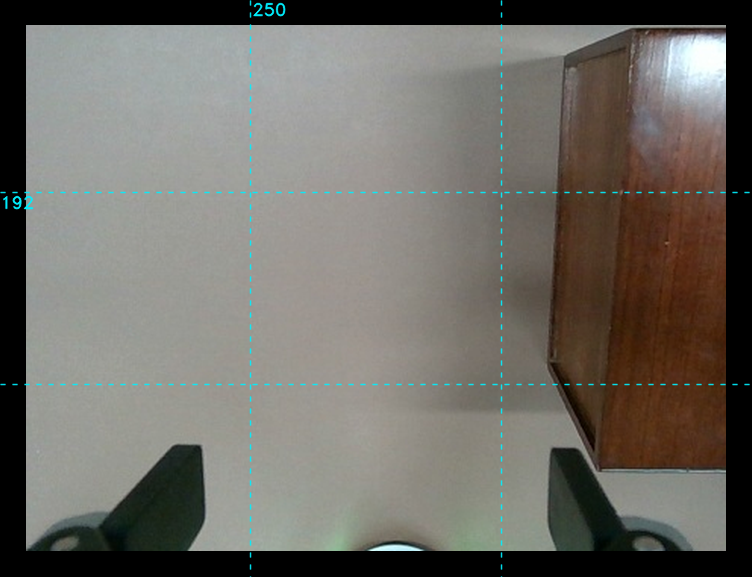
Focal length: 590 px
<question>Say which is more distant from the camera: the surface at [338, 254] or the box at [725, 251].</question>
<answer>The surface at [338, 254]</answer>
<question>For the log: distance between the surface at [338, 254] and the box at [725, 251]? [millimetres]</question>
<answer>Around 390 mm</answer>
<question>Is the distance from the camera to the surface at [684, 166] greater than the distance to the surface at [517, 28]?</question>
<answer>No</answer>
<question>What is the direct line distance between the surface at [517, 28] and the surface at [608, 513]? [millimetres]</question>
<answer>Around 568 mm</answer>
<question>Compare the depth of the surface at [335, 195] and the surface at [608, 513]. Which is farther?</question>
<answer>The surface at [335, 195]</answer>
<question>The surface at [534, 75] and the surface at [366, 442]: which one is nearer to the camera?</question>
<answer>The surface at [534, 75]</answer>
